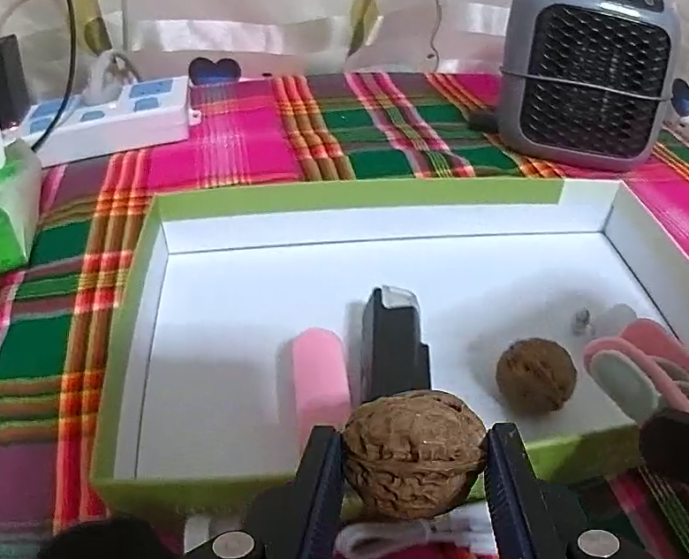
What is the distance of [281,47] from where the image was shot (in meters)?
0.454

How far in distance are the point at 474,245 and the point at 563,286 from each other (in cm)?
5.0

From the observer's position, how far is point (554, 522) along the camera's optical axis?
7.9 cm

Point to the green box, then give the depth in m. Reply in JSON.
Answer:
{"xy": [360, 195], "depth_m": 0.255}

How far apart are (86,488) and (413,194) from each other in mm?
192

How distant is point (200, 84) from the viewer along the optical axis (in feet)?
1.506

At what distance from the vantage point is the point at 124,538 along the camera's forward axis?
0.418ft

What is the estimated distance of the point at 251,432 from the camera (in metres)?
0.188

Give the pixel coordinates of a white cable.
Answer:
(413, 532)

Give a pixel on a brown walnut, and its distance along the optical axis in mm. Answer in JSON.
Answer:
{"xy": [415, 462], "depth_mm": 106}

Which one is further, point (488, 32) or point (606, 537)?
point (488, 32)

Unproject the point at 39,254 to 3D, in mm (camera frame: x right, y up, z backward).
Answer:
(-169, 15, -267)

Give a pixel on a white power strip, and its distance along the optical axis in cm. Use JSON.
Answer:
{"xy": [109, 124], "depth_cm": 34.8}

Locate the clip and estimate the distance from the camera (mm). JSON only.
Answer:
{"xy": [643, 360], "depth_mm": 127}

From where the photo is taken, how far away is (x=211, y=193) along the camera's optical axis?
9.60 inches

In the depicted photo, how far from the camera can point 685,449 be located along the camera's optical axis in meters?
0.107

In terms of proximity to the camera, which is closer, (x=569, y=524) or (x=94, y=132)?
(x=569, y=524)

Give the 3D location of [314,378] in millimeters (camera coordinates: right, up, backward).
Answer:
(-10, -32, -177)

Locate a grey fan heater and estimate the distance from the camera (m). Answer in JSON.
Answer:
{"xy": [586, 85], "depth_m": 0.309}

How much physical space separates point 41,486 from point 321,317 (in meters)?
0.135

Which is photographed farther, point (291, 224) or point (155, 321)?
point (291, 224)

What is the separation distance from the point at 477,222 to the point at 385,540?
172 mm

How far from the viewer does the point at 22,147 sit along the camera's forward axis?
0.913ft
